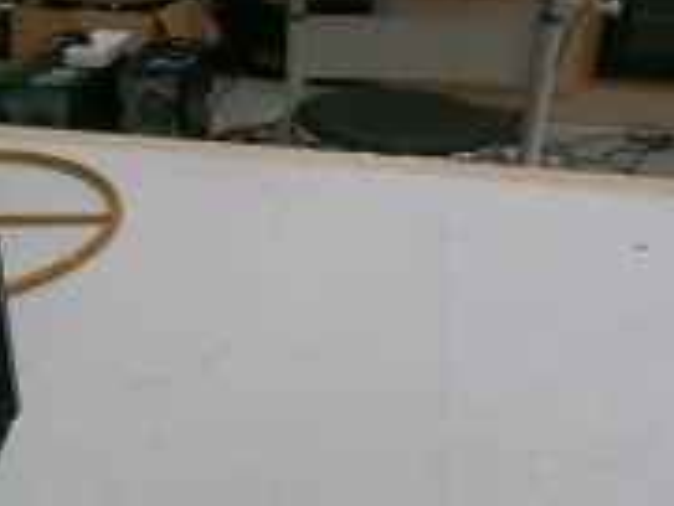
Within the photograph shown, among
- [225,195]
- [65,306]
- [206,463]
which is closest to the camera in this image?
[206,463]

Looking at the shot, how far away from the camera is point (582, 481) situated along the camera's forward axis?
224mm

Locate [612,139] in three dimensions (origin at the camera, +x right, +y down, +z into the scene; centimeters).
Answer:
(83.5, -34.8, 253.5)

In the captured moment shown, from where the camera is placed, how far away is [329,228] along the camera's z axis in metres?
0.356

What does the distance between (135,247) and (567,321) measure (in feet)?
0.561

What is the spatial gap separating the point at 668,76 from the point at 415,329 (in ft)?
8.358

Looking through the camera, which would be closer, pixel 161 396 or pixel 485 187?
pixel 161 396

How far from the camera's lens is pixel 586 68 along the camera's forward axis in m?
2.576

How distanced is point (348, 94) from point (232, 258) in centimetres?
105.9

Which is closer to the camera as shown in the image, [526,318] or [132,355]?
[132,355]

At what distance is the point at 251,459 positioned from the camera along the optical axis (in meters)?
0.222

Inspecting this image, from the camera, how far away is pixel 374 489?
216mm

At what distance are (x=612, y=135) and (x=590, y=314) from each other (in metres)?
2.431

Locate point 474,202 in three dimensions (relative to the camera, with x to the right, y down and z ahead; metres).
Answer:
(0.064, -0.024, 0.389)

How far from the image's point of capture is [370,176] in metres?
0.413

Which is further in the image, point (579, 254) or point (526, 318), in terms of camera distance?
point (579, 254)

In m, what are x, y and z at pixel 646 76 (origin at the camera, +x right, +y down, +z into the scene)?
(0.951, -0.549, 2.572)

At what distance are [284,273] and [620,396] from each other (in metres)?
0.128

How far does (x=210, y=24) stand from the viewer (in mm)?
2809

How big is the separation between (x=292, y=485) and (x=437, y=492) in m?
0.038

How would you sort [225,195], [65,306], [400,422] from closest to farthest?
1. [400,422]
2. [65,306]
3. [225,195]

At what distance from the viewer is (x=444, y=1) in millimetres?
2533

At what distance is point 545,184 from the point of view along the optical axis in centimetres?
41.4
